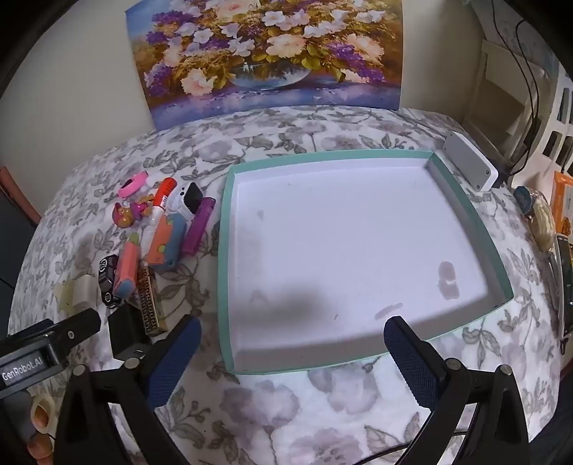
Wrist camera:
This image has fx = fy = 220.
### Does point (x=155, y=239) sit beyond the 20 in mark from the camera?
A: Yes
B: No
B

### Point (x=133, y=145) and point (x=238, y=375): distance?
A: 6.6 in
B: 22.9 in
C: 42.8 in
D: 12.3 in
B

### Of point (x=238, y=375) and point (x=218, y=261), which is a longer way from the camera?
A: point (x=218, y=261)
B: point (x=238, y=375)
A

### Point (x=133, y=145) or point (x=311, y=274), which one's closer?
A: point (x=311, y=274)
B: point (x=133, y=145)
A

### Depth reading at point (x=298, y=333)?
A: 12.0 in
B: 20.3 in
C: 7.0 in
C

